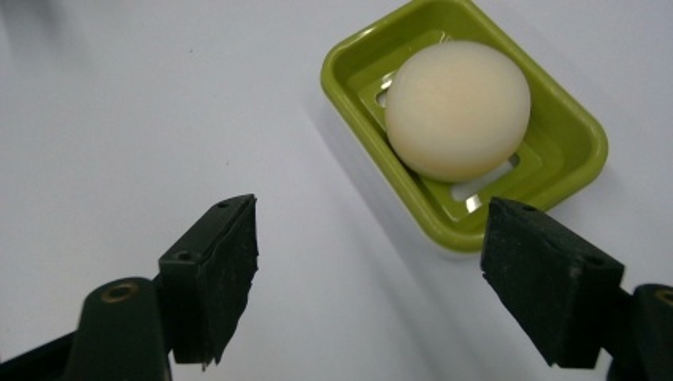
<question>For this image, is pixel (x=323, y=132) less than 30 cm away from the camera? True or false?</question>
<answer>true</answer>
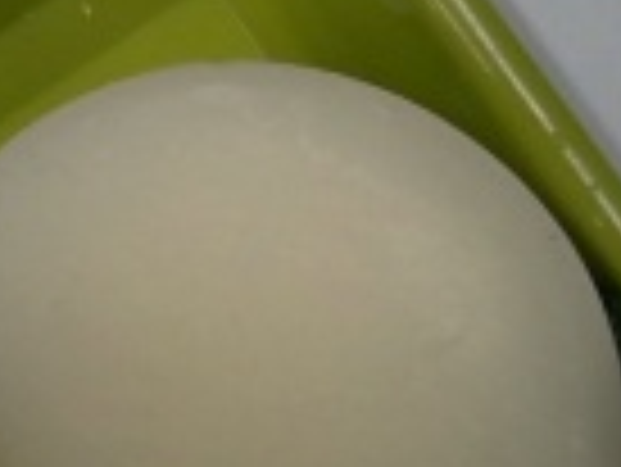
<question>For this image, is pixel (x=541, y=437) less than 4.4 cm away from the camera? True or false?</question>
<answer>false</answer>
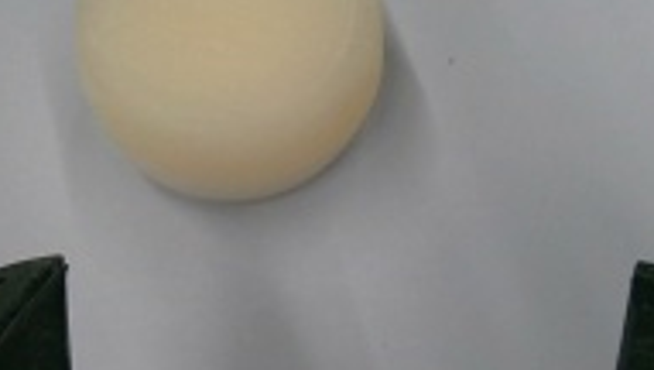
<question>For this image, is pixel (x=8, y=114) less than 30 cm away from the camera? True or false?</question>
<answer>true</answer>
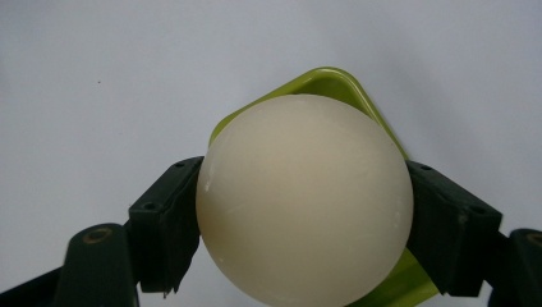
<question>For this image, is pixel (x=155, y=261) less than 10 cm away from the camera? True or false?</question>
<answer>true</answer>
